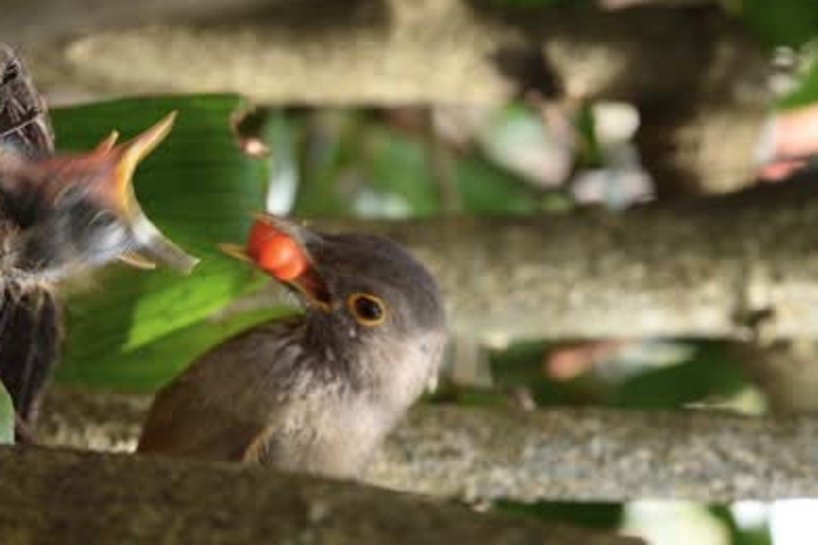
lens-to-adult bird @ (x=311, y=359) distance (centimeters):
51.6
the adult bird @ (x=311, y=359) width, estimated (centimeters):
6.3
